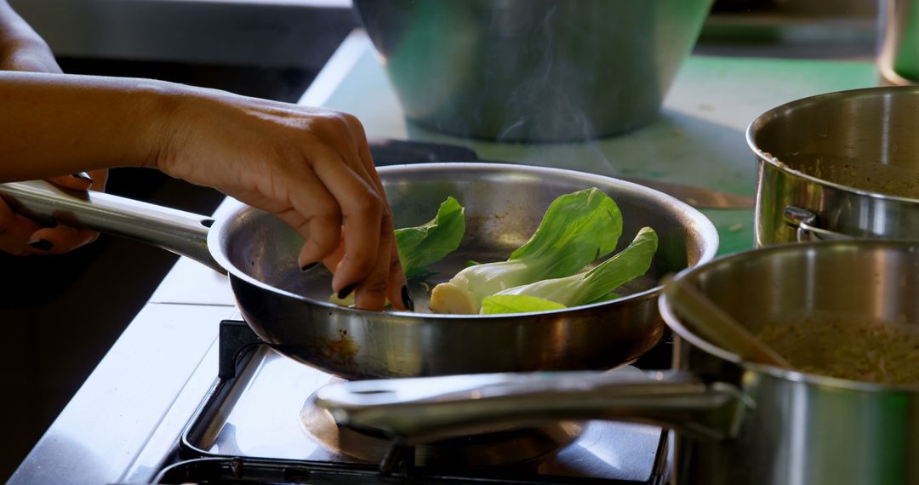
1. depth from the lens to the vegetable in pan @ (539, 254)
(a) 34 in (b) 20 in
a
